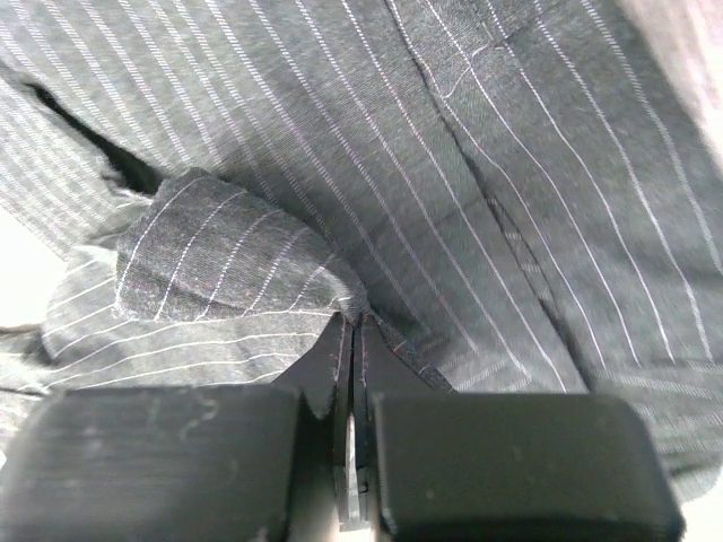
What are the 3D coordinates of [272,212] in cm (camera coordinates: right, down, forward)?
(-3.2, -2.0, 15.6)

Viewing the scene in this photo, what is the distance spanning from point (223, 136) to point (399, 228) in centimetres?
7.3

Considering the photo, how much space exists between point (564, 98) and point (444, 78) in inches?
1.44

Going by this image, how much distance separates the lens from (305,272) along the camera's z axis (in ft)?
0.474

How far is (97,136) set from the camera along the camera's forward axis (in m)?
0.182

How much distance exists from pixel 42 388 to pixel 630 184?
0.303 m

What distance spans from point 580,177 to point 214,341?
16.9 centimetres

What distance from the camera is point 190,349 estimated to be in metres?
0.218

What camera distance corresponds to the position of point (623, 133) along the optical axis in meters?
0.134

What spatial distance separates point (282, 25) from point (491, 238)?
0.330ft

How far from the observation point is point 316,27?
0.137m

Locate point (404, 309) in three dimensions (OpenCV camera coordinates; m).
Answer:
(0.017, 0.016, 0.179)

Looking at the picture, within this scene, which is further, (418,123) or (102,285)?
(102,285)

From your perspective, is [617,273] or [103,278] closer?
[617,273]

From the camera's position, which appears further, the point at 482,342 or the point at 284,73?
the point at 482,342

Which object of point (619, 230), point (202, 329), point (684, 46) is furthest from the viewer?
point (202, 329)

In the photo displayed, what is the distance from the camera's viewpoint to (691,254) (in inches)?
5.78

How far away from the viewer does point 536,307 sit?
16.9 cm

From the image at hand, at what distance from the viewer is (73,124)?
7.22 inches

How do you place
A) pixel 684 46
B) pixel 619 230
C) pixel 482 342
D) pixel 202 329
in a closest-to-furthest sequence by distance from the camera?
1. pixel 684 46
2. pixel 619 230
3. pixel 482 342
4. pixel 202 329

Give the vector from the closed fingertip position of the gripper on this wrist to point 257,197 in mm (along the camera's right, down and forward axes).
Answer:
(-37, -46, 18)

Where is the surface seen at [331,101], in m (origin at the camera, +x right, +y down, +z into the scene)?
(-0.010, -0.056, 0.146)

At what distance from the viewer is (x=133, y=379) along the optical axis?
235 millimetres

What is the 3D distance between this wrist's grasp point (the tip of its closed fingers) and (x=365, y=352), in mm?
45

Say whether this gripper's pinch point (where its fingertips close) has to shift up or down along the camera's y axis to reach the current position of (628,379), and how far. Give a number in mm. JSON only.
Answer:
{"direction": "down", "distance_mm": 26}

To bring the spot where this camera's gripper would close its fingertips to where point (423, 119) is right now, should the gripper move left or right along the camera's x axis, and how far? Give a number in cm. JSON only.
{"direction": "right", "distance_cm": 2.2}

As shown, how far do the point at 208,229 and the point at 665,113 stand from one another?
14.8 centimetres
